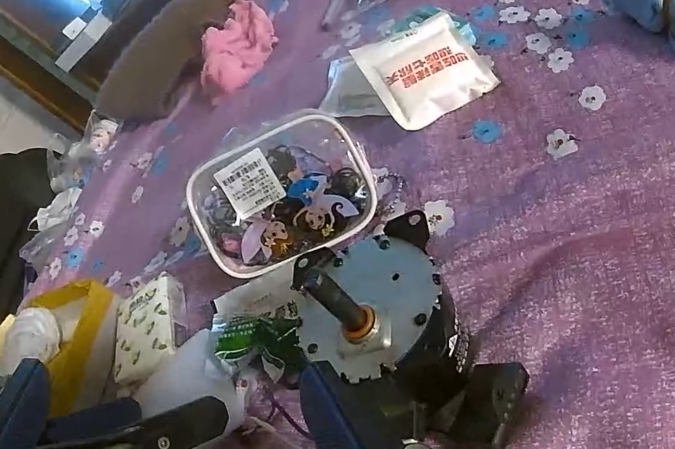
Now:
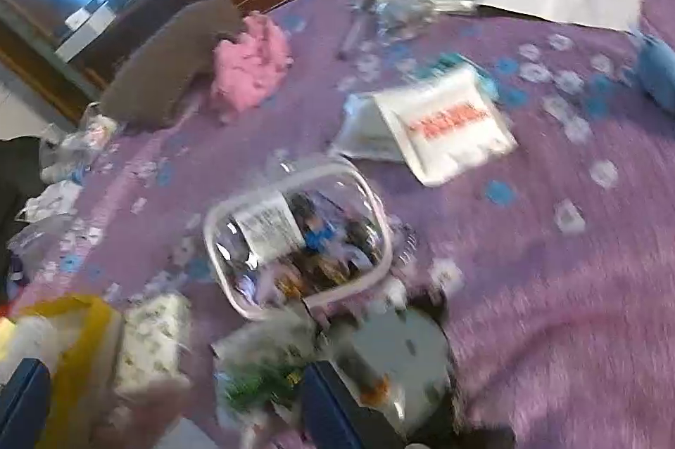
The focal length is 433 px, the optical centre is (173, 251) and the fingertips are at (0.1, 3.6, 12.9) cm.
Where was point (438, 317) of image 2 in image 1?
[424, 246]
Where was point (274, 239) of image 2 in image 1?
[255, 194]
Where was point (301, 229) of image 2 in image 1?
[281, 180]
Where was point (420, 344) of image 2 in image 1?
[406, 274]
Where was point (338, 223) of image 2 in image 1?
[321, 173]
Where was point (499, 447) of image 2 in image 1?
[508, 383]
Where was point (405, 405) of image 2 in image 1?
[392, 334]
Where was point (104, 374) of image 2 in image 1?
[104, 360]
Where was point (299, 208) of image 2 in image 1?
[279, 162]
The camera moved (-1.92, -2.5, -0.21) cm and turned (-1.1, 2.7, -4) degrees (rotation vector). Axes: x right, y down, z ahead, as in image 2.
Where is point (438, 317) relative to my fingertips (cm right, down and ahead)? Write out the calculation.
In image 1: (424, 246)
Lens distortion: too large to triangulate
Depth by eye ~ 13.9 cm
Right of the camera ~ 9.9 cm
Down from the camera ~ 2.5 cm
Offset = (right, down, depth) - fingertips = (9.9, 2.5, 13.9) - (0.1, 3.6, 12.9) = (9.8, -1.1, 1.0) cm
Between the fingers? no
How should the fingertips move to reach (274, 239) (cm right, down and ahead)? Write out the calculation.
In image 1: (255, 194)
Lens distortion: small
Corrected for the turn = (255, 194) rotated by (1.1, -2.7, 4) degrees = (238, 191)
Shift in y = 191 - 239 = -48 px
Pixels from centre = 191 - 251 = -60 px
Depth = (focal length * move down - pixels from centre * move ahead) / shift = (433 * (-2.5) - (-60) * (-0.21)) / (-48) = (-1082.5 - 12.6) / (-48) = -1095.1 / (-48) = 22.8 cm
Right of the camera = (x - centre x) * depth / focal length = (274 - 173) * 22.8 / 433 = 5.3 cm
Down from the camera = (y - centre y) * depth / focal length = (239 - 251) * 22.8 / 433 = -0.6 cm
Offset = (right, down, depth) - fingertips = (5.3, -0.6, 22.8) - (0.1, 3.6, 12.9) = (5.2, -4.2, 9.9) cm
Between the fingers? no
